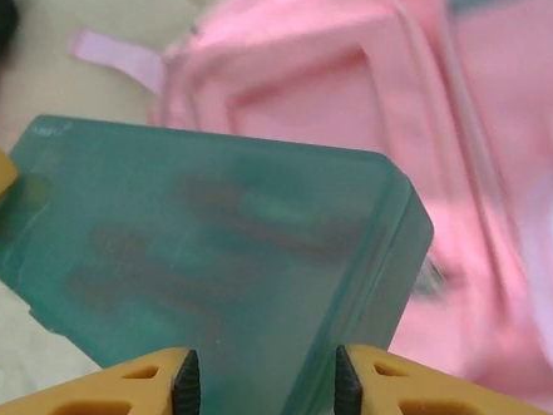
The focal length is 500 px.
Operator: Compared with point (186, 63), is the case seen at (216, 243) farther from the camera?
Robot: no
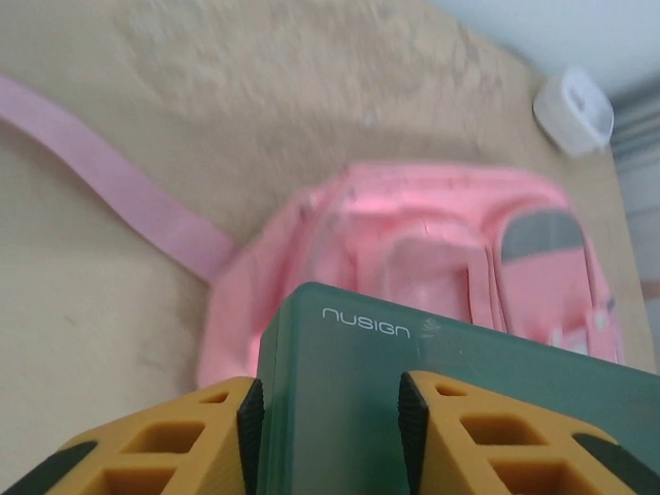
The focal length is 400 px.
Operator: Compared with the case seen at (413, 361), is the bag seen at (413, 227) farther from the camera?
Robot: yes
